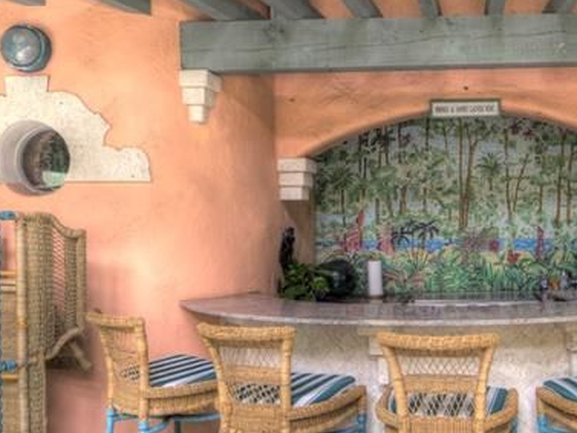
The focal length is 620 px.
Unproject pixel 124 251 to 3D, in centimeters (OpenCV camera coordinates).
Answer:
(-89, 21, 413)

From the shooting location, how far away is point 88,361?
12.9 feet

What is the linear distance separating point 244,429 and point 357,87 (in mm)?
2705

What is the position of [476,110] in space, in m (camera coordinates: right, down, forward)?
(1.32, -0.75, 4.21)

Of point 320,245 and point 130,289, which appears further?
point 320,245

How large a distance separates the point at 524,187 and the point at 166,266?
2.80 meters

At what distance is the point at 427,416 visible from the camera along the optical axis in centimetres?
251

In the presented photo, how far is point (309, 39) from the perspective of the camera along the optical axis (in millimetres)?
3838

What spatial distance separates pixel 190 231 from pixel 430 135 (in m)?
2.15

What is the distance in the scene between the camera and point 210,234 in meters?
4.25

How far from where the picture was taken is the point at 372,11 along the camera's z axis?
3679mm

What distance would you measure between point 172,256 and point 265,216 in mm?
798

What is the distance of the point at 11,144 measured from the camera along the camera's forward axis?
432 cm

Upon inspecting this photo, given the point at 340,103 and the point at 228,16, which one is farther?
the point at 340,103

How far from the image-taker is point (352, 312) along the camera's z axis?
323 centimetres

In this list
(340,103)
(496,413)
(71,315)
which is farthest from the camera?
(340,103)

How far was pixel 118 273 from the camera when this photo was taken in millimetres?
4134

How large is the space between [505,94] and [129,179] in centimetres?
253

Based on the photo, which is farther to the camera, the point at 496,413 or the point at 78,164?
the point at 78,164

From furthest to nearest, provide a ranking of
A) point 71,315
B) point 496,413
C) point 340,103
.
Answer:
1. point 340,103
2. point 71,315
3. point 496,413

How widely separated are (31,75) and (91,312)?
1.57 meters

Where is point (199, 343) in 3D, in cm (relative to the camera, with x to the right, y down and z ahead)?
(-48, 78, 414)

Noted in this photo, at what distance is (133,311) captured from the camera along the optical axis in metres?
4.12
